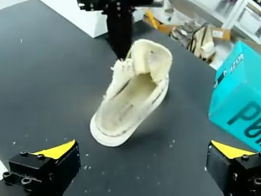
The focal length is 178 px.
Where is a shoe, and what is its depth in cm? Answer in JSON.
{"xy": [128, 98], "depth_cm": 36.8}
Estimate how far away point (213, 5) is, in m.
1.963
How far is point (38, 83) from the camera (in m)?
0.345
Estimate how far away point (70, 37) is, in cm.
49.1
